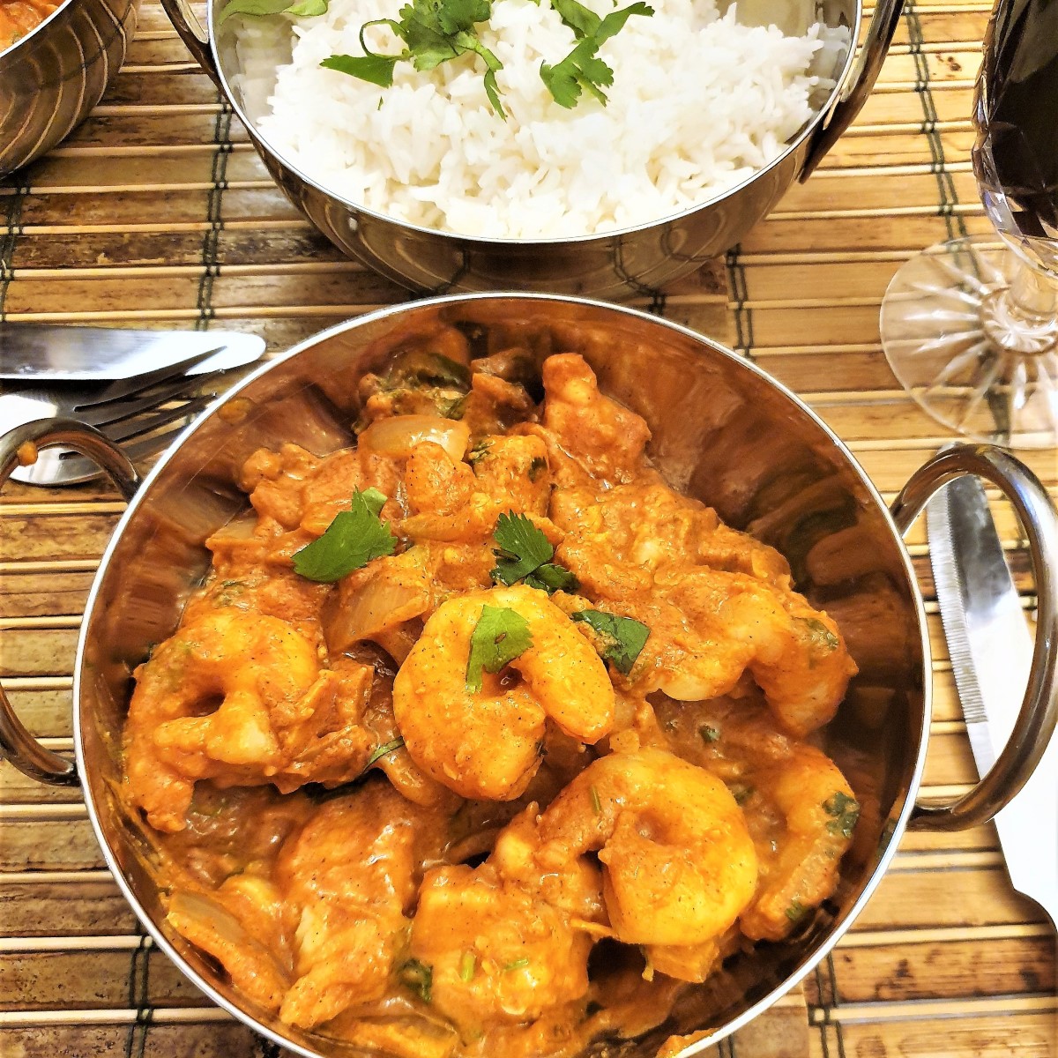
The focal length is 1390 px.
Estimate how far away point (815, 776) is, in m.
0.284
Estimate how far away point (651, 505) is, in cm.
31.6
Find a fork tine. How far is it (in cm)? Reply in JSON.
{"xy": [142, 382], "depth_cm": 36.5}
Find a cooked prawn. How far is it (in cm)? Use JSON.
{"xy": [238, 714], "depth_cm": 27.2}
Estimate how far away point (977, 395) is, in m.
0.385
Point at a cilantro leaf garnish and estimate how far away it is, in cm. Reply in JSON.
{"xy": [348, 540], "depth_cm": 29.5}
